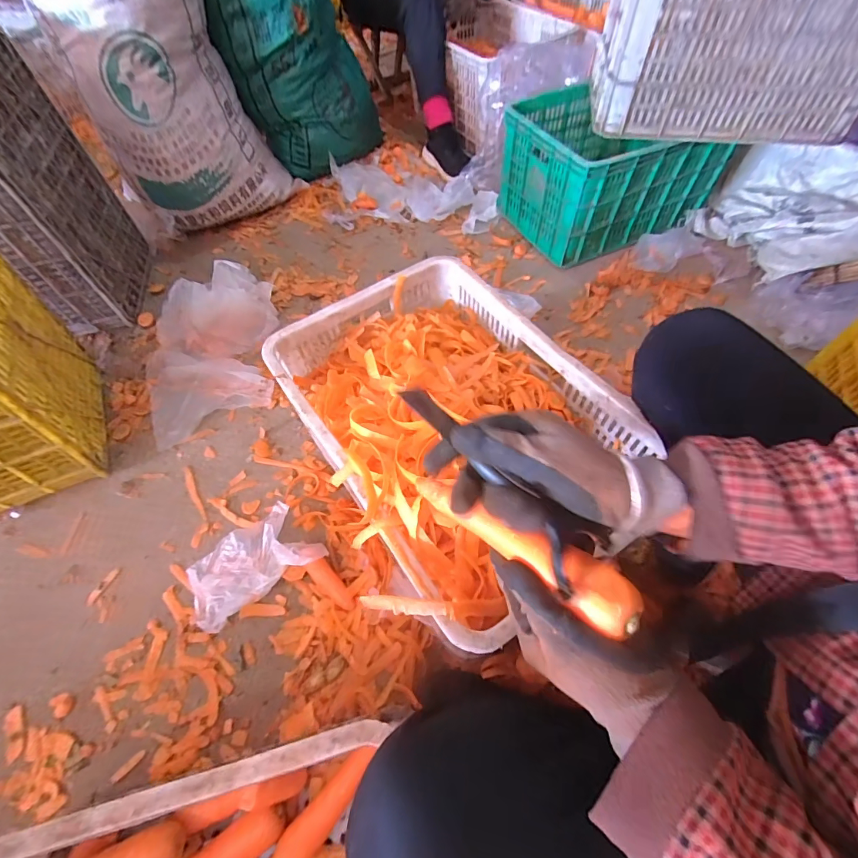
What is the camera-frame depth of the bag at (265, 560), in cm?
70.0
